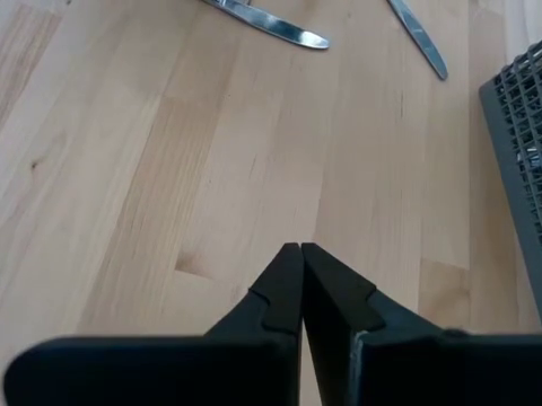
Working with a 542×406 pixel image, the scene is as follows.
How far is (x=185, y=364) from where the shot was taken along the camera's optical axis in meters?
0.035

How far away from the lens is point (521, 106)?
34.7 centimetres

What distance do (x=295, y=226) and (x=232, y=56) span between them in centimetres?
15.8

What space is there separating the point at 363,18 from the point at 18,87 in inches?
12.47

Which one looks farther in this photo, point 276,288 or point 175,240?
point 175,240

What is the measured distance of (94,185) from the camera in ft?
0.832

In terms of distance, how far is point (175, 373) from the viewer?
1.37 inches

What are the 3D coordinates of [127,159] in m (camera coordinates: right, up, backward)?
(-0.104, 0.031, -0.266)

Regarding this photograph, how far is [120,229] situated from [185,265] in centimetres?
5.1

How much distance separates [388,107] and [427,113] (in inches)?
1.65

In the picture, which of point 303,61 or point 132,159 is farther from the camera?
point 303,61

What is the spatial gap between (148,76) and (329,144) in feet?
0.517

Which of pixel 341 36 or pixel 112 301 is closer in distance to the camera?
pixel 112 301

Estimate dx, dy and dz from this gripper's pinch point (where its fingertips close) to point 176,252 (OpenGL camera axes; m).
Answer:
(-0.074, -0.015, -0.144)

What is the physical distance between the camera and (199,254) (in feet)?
0.843

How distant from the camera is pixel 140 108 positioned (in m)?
0.281

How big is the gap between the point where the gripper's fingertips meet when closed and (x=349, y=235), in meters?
0.191

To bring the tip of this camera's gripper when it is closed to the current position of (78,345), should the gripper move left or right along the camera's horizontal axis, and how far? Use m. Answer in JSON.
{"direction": "left", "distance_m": 0.028}

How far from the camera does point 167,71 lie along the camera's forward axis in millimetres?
298

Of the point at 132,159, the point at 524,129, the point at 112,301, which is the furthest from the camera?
the point at 524,129

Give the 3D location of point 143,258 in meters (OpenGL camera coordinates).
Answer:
(-0.085, -0.038, -0.247)

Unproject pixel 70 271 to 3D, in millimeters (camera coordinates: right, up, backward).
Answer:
(-128, -44, -233)

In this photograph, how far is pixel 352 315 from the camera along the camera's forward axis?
0.215 feet

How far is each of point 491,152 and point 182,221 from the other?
0.304 metres

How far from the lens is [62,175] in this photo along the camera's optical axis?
0.250 m

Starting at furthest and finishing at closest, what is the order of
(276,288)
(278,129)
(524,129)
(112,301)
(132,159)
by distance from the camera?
(524,129) > (278,129) > (132,159) > (112,301) > (276,288)

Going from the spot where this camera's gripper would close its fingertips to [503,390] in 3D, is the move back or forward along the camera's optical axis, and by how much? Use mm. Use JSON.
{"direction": "back", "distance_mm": 73}
